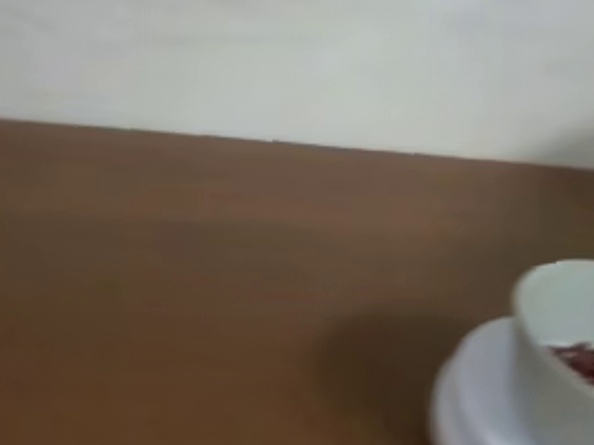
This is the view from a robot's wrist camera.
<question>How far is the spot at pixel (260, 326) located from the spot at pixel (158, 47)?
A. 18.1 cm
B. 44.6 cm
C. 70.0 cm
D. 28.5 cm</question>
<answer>D.</answer>
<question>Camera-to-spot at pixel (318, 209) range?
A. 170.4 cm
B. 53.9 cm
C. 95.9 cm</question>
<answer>B.</answer>
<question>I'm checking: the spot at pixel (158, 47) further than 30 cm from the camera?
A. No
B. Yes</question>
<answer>B.</answer>
